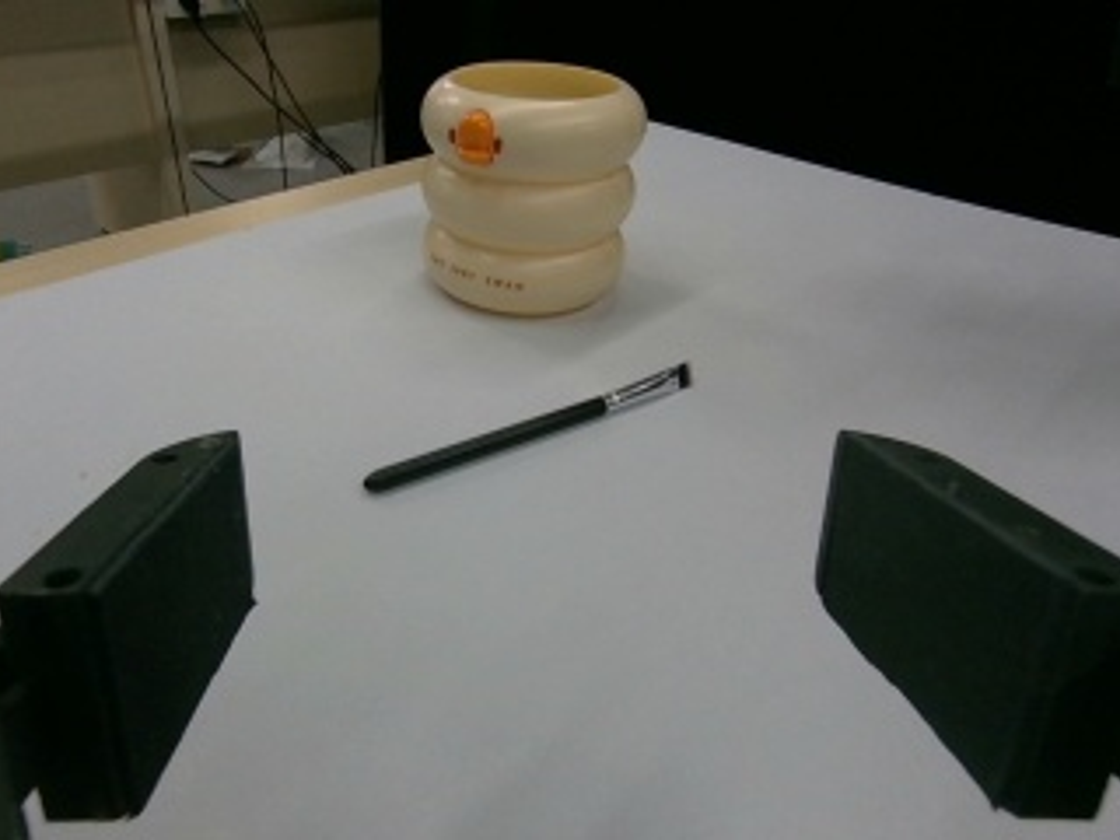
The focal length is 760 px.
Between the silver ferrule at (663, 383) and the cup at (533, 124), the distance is 4.8 in.
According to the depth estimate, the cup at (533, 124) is 12.4 in from the camera.
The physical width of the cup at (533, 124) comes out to 3.9 in.
